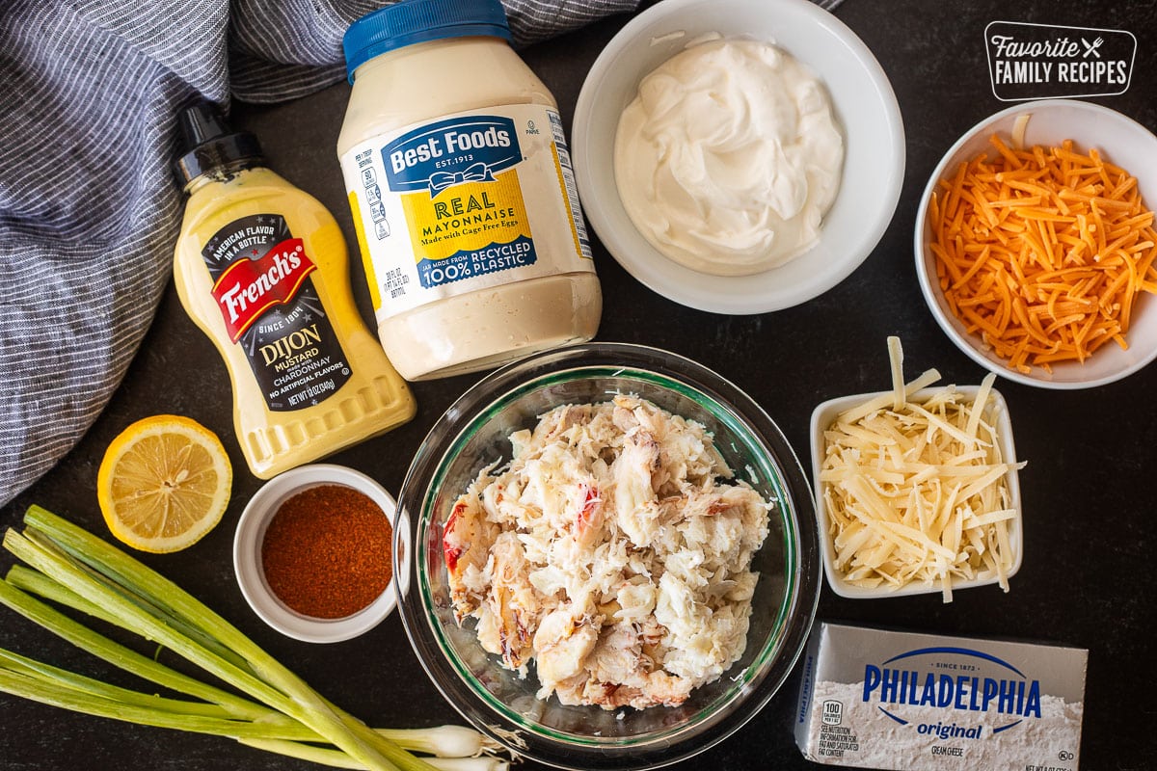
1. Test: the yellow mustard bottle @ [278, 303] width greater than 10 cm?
Nope.
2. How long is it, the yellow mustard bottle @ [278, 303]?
About 16.2 cm.
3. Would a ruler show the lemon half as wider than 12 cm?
Nope.
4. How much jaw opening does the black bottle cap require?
About 3.3 cm.
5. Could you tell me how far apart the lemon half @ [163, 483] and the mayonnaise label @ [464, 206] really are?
About 19.2 cm.
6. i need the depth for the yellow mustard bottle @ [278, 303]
About 47.4 cm.
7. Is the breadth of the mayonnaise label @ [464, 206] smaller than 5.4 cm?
Nope.
